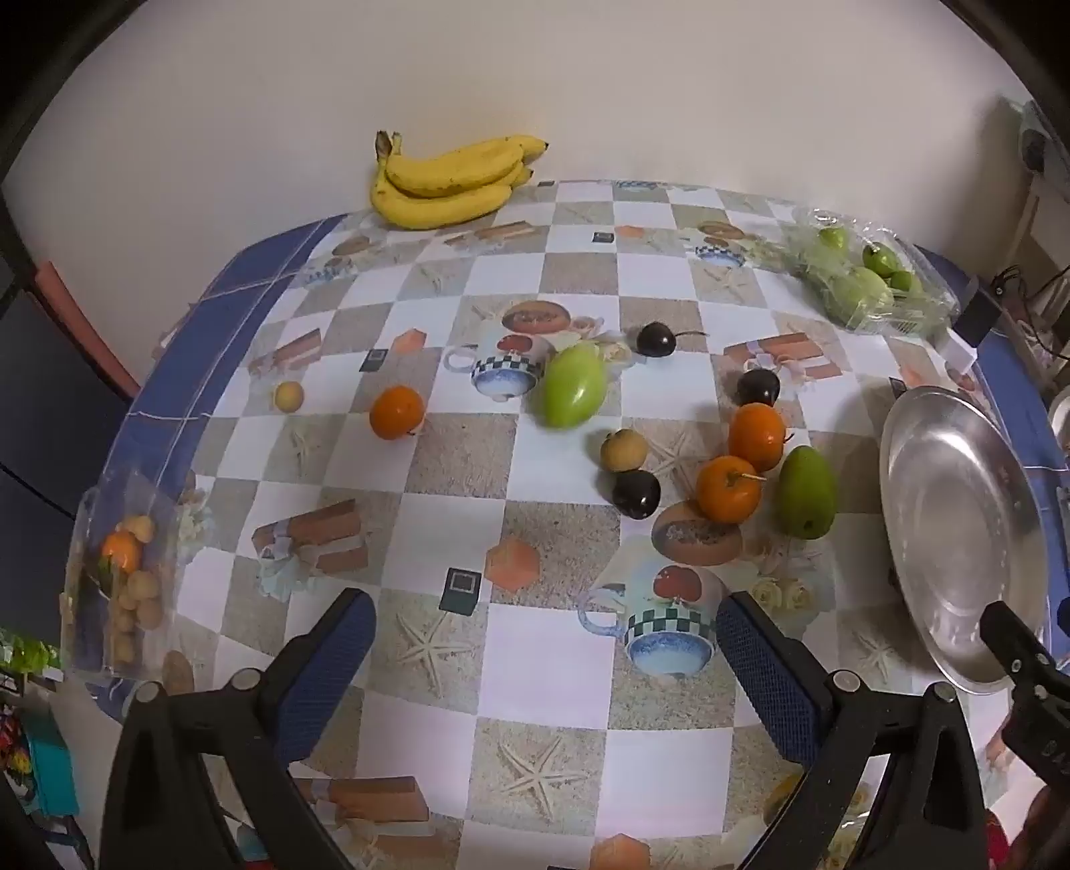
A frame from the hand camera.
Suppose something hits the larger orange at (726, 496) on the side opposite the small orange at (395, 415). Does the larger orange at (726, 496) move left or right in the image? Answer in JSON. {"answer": "left"}
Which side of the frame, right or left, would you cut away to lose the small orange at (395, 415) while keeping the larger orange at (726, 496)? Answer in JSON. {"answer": "left"}
